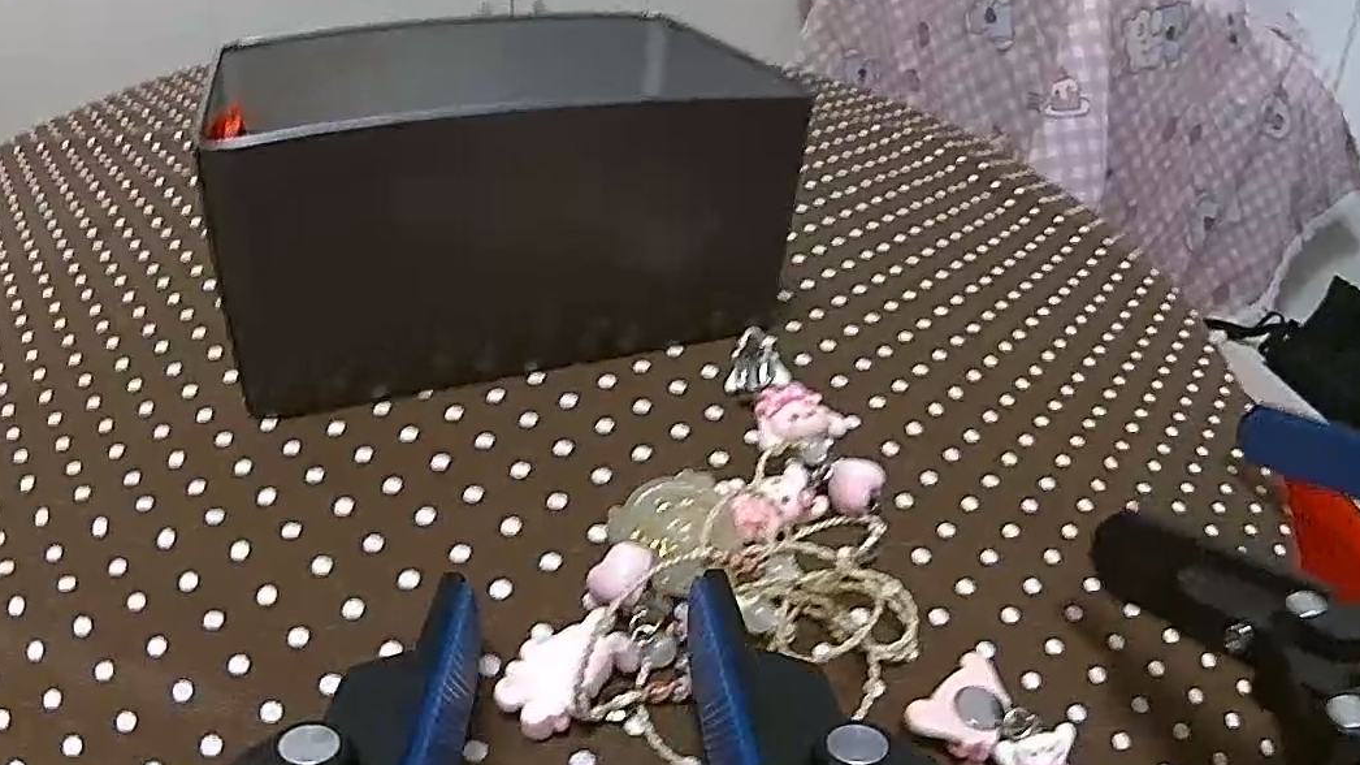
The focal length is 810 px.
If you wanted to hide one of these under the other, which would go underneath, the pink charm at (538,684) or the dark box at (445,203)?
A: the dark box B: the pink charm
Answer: B
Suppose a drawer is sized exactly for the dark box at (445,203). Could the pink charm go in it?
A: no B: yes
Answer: B
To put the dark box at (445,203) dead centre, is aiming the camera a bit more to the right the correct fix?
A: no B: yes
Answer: A
